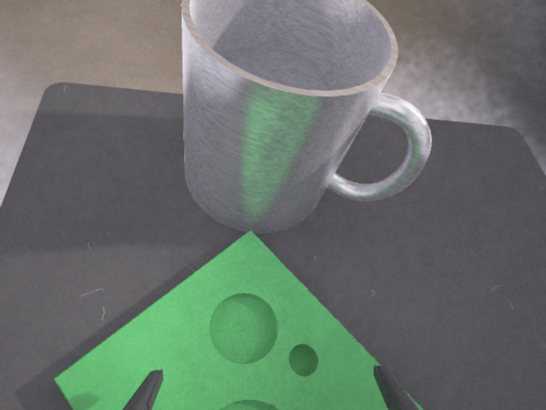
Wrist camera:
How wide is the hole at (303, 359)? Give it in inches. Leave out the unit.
0.6
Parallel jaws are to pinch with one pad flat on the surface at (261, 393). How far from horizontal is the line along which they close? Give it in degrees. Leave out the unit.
90
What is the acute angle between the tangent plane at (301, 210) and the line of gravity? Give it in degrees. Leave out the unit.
0
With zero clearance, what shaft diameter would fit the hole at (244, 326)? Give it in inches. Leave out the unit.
1.3
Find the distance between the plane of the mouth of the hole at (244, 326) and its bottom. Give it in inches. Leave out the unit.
0.2
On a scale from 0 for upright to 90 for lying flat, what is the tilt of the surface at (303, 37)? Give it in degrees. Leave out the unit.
0
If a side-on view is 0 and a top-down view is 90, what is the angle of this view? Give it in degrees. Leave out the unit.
56
